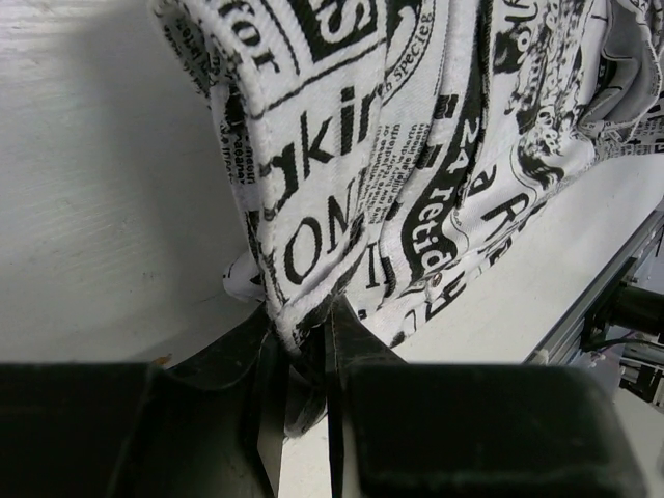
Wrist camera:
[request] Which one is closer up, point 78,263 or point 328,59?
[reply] Point 328,59
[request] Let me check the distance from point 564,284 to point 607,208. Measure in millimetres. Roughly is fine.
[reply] Around 118 millimetres
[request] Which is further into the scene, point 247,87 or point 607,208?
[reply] Point 607,208
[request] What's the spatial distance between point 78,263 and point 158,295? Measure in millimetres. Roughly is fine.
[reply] Around 25 millimetres
